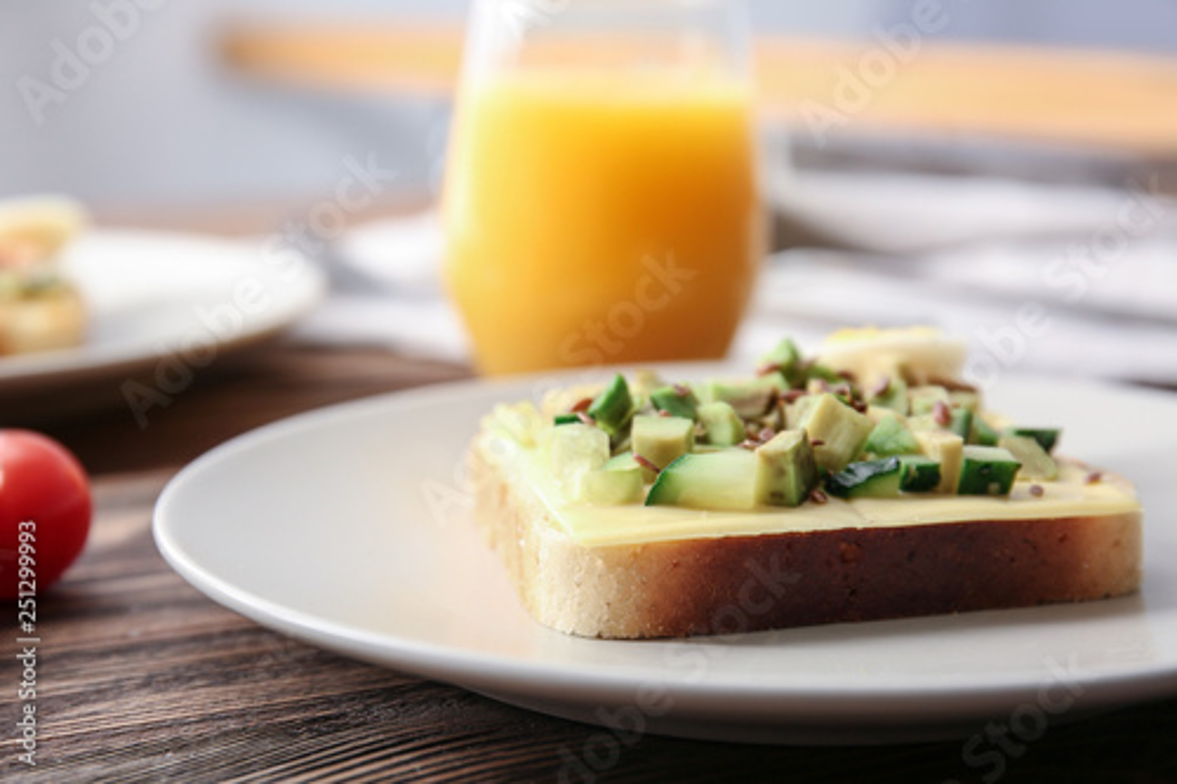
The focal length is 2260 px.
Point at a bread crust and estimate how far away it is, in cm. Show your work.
Position in the image: (796, 570)
Opposite edges: (509, 570), (1140, 570)
Size in the image = 1140 - 509 = 631 px
Actual size: about 10.0 cm
Depth = focal length * actual size / size in the image = 2260 * 10.0 / 631 = 35.8 cm
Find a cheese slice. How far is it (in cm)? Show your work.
Position in the image: (808, 516)
Opposite edges: (507, 474), (1138, 507)
Size in the image = sqrt((1138 - 507)^2 + (507 - 474)^2) = 632 px
Actual size: about 10.1 cm
Depth = focal length * actual size / size in the image = 2260 * 10.1 / 632 = 36.1 cm
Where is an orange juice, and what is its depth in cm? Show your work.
Position in the image: (601, 217)
Opposite edges: (446, 262), (754, 175)
Size in the image = sqrt((754 - 446)^2 + (262 - 175)^2) = 320 px
Actual size: about 7.8 cm
Depth = focal length * actual size / size in the image = 2260 * 7.8 / 320 = 55.1 cm
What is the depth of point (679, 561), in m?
0.352
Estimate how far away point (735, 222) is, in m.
0.558
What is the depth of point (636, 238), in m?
0.542
